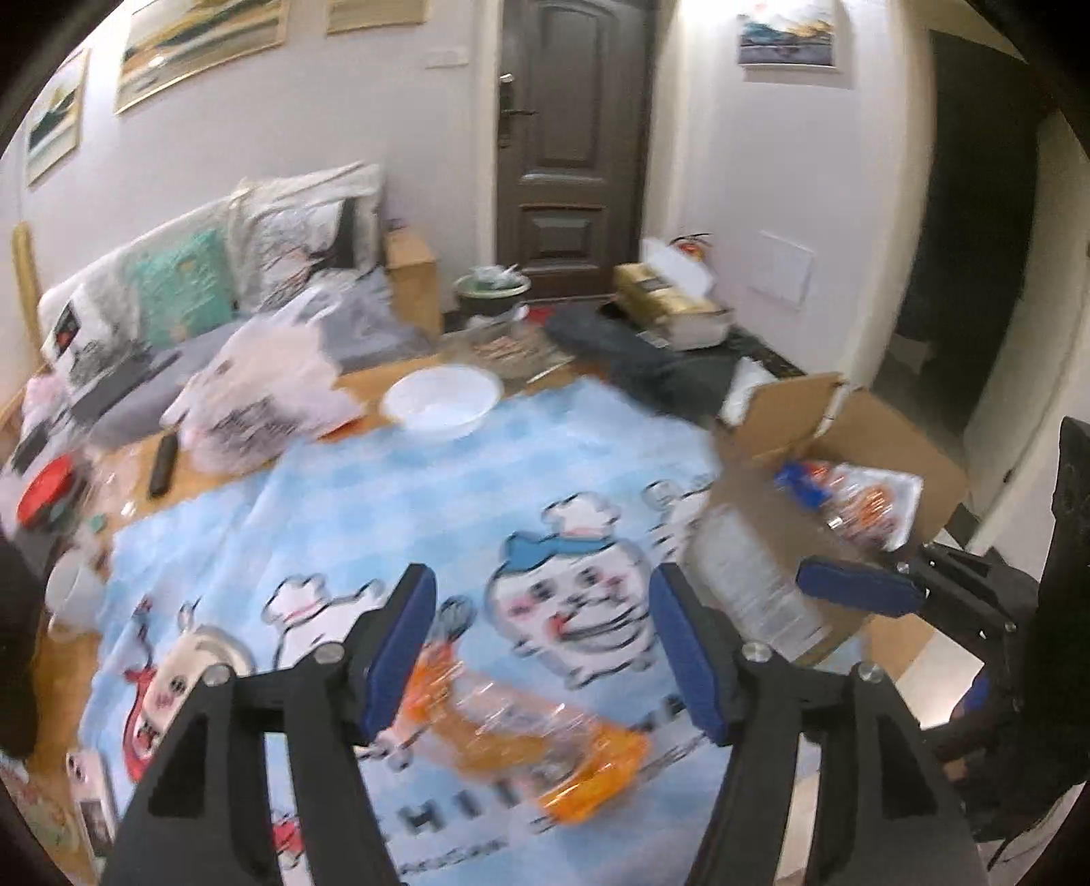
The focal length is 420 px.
The real-world width of the white bowl is close to 14.4 centimeters.
Between the cartoon-print blue cloth at (x=543, y=518) and the white bowl at (x=437, y=404), the distance is 22.3 centimeters.
The white bowl is at a depth of 52.0 centimeters.
